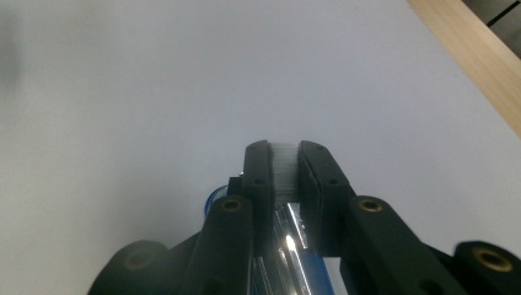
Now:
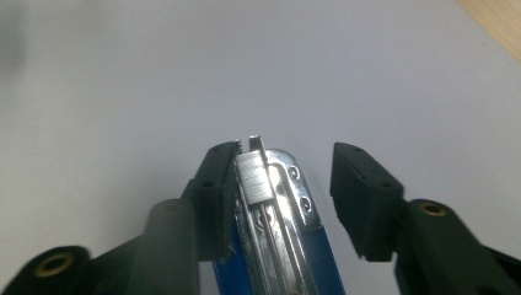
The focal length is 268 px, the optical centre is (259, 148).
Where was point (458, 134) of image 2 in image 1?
[434, 161]
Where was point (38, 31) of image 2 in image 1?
[35, 44]
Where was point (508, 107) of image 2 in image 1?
[475, 137]
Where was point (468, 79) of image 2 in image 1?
[443, 109]
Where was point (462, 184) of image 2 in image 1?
[436, 207]
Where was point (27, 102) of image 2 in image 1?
[29, 120]
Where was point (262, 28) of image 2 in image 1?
[260, 52]
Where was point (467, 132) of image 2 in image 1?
[441, 159]
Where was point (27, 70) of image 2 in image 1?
[26, 86]
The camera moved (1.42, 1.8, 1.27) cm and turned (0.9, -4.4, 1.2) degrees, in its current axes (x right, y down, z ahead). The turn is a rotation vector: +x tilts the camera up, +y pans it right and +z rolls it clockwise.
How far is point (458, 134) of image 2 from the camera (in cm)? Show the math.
Match in image 1: (434, 161)
Lens distortion: small
With the camera's turn undone = (434, 161) rotated by (-0.9, 4.4, -1.2) degrees = (465, 162)
Shift in y = 162 - 134 = 28 px
Pixels from centre = 162 - 148 = 14 px
Depth = (focal length × move down - pixels from centre × move ahead) / shift = (268 × 1.8 - 14 × 1.27) / 28 = (482.4 - 17.78) / 28 = 464.62 / 28 = 16.6 cm
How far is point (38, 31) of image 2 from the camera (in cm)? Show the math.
Match in image 1: (35, 44)
Lens distortion: small
With the camera's turn undone = (35, 44) rotated by (-0.9, 4.4, -1.2) degrees = (67, 59)
Shift in x = 67 - 38 = 29 px
Pixels from centre = 67 - 259 = -192 px
Depth = (focal length × move right - pixels from centre × move ahead) / shift = (268 × 1.42 - (-192) × 1.27) / 29 = (380.56 - (-243.84)) / 29 = 624.4 / 29 = 21.5 cm
